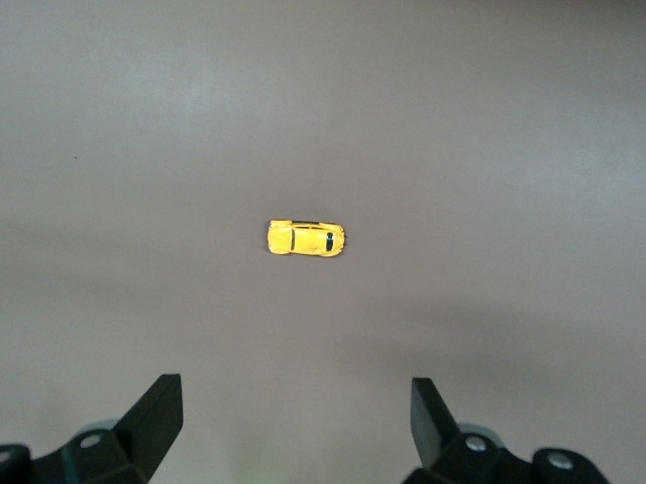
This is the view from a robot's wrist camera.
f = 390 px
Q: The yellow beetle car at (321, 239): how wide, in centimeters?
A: 4
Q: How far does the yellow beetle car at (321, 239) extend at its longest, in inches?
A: 4
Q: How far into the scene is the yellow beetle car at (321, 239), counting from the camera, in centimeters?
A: 53
